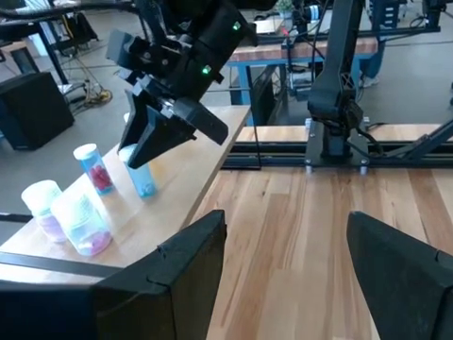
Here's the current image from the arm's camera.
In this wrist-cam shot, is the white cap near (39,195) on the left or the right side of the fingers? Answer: left
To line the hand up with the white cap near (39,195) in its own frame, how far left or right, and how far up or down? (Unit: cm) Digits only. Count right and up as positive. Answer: (-23.4, -6.8)
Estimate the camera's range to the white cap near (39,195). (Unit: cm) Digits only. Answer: 30.0
